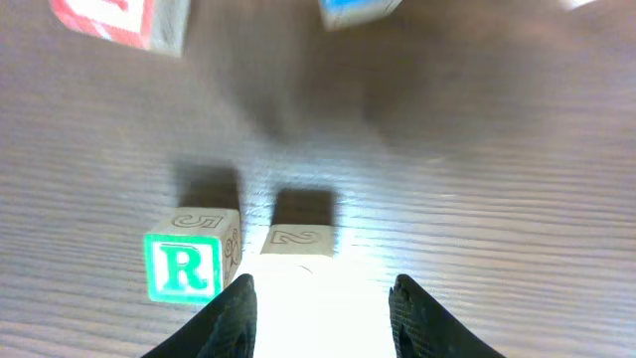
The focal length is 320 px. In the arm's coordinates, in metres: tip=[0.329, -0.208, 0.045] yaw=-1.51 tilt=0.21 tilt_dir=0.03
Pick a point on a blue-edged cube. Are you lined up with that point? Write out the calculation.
Blue-edged cube: pixel (193, 242)
Where the gripper would land: (317, 244)
Error right in the image ≈ -0.046 m
Error up in the image ≈ 0.004 m
Image right, in the arm's axes = (cos(yaw), sin(yaw)) = (cos(-1.51), sin(-1.51)) = (0.061, -0.998)
Image up, in the arm's axes = (-sin(yaw), cos(yaw)) = (0.998, 0.061)
Move = error right * image right + error up * image up = -0.046 * (0.061, -0.998) + 0.004 * (0.998, 0.061) = (0.001, 0.046) m
New position = tip + move = (0.329, -0.208) + (0.001, 0.046) = (0.330, -0.162) m
Distance to move = sqrt(0.001^2 + 0.046^2) = 0.046 m
Lined up (within 0.02 m)? 0.046 >= 0.02, so no
